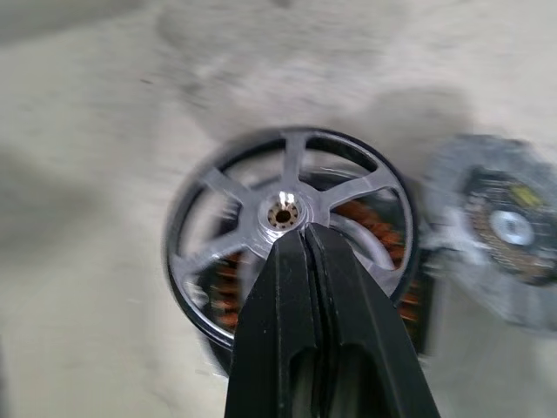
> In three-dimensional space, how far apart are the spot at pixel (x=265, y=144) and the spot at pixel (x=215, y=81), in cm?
Around 6.4 centimetres
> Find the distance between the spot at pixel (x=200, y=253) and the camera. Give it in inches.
Around 4.7 inches
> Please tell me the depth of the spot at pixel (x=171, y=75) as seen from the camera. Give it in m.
Around 0.184 metres
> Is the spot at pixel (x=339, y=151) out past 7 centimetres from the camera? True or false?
True
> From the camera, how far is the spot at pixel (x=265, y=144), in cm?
Around 14.2 centimetres
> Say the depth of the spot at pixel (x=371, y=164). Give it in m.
Around 0.136 metres
